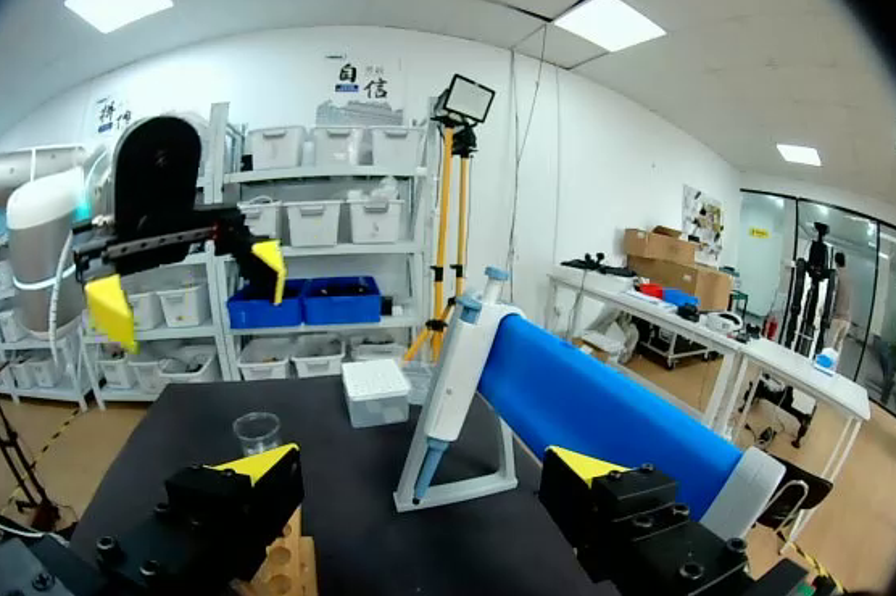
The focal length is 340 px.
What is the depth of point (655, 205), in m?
2.85
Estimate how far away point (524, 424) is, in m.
0.21
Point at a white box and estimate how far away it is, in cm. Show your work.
Position in the image: (376, 385)
Opposite edges: (346, 396), (410, 387)
Apparent size = √((410 - 346)² + (396 - 387)²) = 65 px
True size ≈ 10.7 cm
Depth = focal length × true size / apparent size = 340 × 10.7 / 65 = 56.0 cm
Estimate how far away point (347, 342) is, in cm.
218.1
